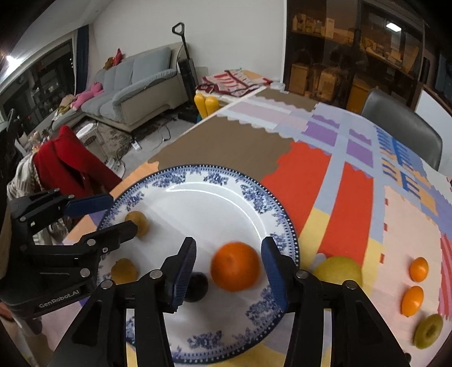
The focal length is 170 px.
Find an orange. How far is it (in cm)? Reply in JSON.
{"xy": [236, 263], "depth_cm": 11.7}
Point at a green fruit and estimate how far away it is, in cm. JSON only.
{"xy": [336, 269], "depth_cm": 10.4}
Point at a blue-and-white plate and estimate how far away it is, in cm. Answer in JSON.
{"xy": [211, 204], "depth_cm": 19.0}
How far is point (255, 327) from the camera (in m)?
0.105
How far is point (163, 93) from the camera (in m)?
1.480
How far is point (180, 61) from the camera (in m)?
1.252
